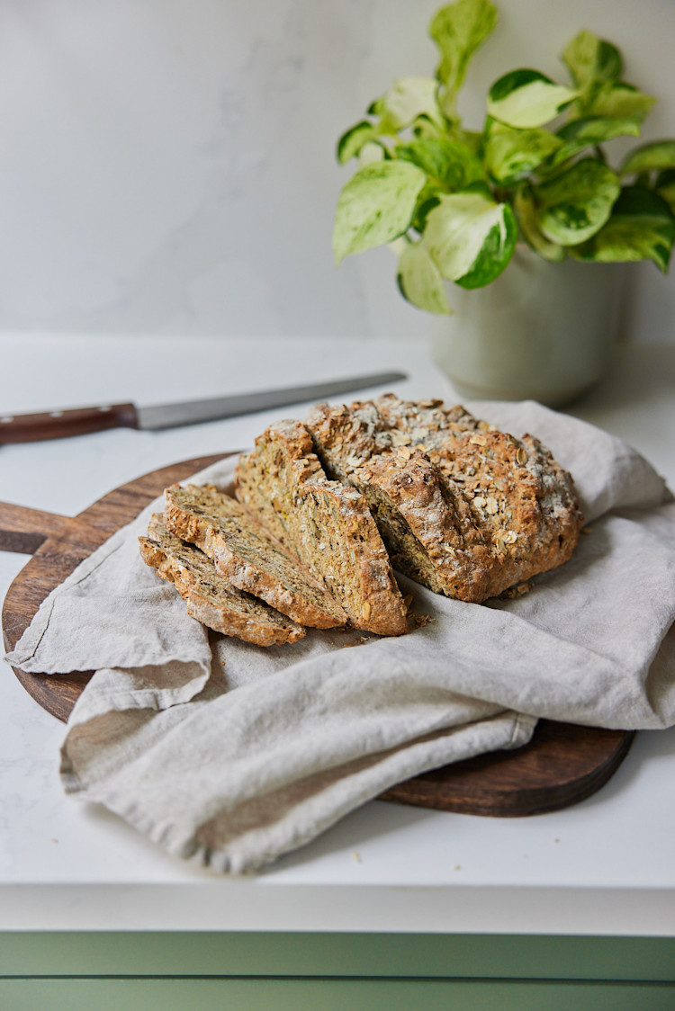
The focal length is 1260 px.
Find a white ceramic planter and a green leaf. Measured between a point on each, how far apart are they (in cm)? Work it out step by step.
White ceramic planter: at (533, 332), depth: about 102.6 cm
Green leaf: at (375, 206), depth: about 94.5 cm
Gap across the image: about 15.5 cm
Depth gap = 102.6 - 94.5 = 8.1 cm
Straight-line distance = sqrt(gap across the image^2 + depth gap^2) = sqrt(15.5^2 + 8.1^2) = 17.5 cm
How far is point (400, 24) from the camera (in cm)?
107.3
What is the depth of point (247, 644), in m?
0.74
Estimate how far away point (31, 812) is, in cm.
66.9
